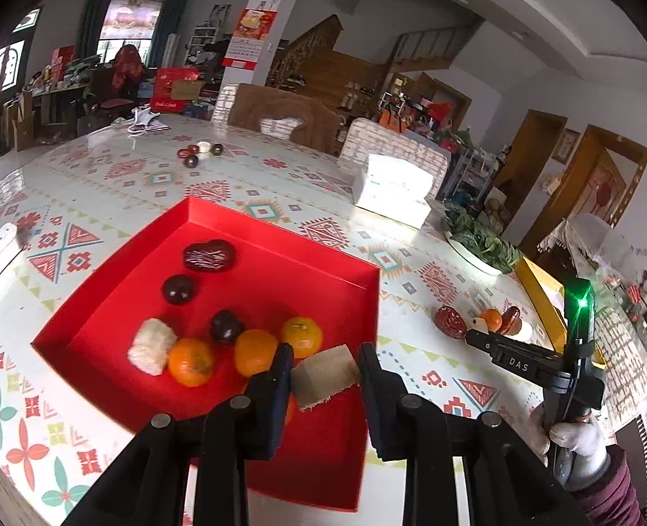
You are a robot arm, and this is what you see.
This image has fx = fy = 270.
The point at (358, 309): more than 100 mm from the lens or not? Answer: Yes.
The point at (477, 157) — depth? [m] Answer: About 3.326 m.
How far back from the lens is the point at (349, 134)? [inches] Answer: About 34.8 in.
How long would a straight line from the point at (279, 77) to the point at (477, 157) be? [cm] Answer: About 303.1 cm.
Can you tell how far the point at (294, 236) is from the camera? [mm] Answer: About 280 mm.
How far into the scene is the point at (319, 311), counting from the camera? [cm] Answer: About 25.2 cm.
